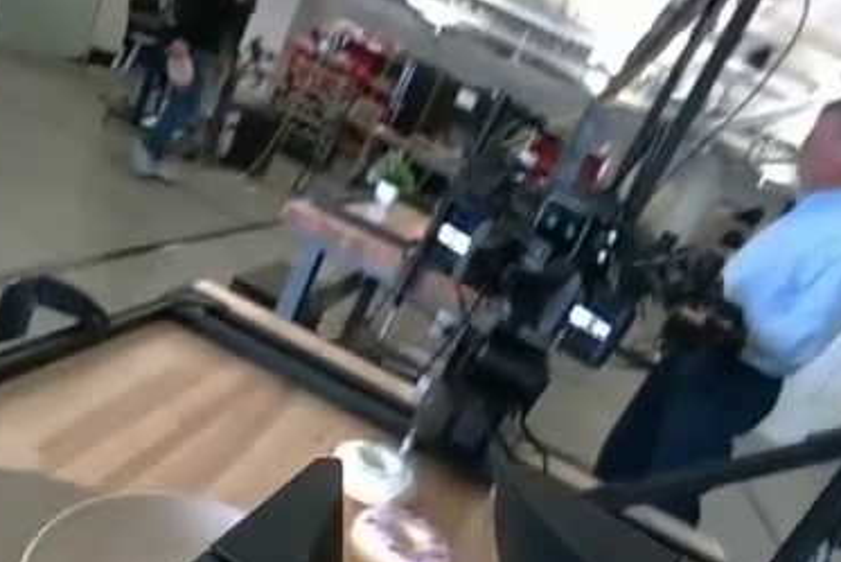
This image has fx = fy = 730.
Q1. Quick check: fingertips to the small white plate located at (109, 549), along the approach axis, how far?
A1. 291 millimeters

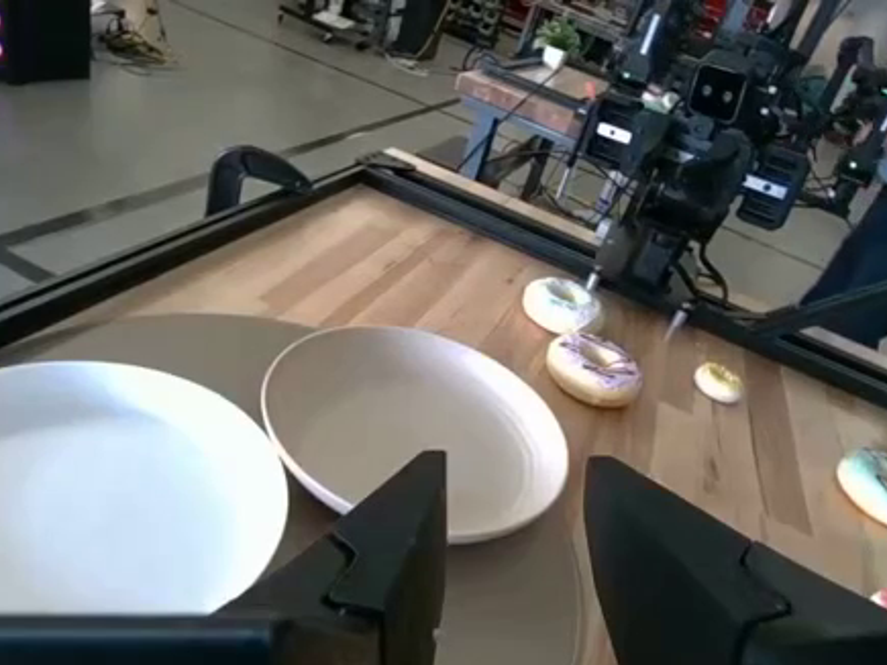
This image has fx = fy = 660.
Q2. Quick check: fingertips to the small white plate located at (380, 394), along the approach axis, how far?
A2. 346 millimeters

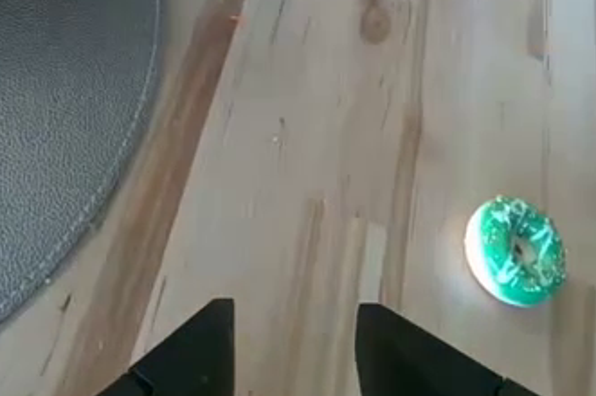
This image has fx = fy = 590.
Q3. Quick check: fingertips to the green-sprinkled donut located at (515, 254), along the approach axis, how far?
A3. 135 millimeters

